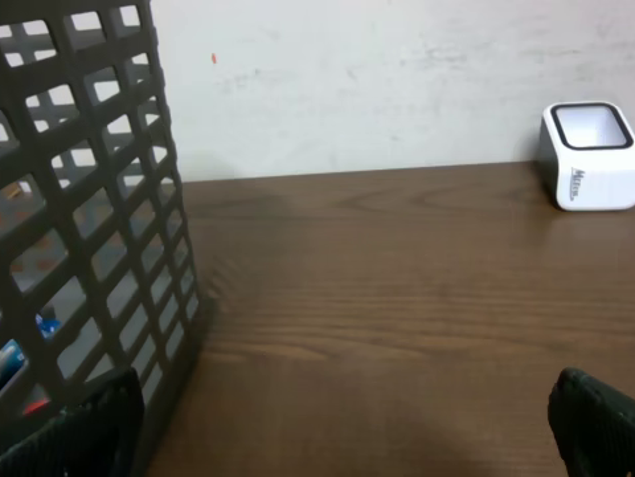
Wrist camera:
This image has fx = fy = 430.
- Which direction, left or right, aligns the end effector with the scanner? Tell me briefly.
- It's right for the scanner.
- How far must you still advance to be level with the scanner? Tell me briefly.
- Looks like 365mm.
